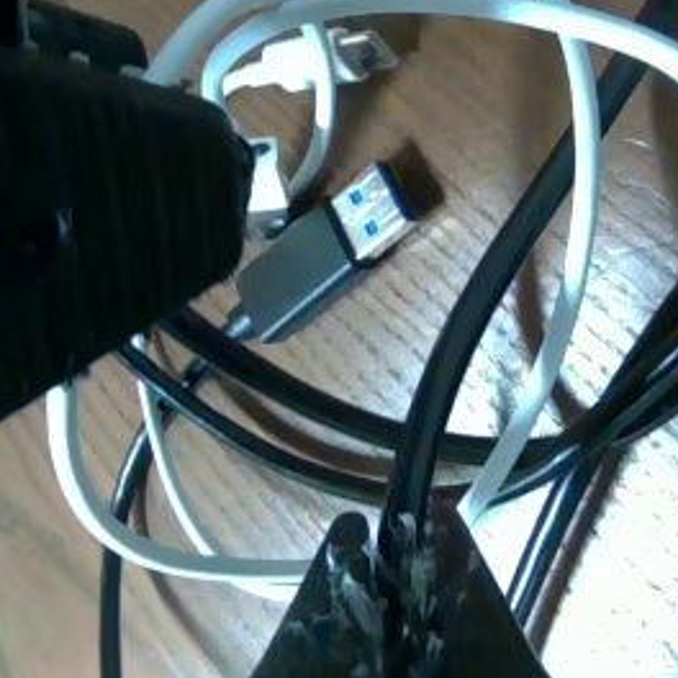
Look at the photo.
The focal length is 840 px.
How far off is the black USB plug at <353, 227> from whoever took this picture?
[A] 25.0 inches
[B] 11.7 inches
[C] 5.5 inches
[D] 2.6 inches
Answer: C
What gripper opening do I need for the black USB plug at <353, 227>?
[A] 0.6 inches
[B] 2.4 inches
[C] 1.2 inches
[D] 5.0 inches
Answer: A
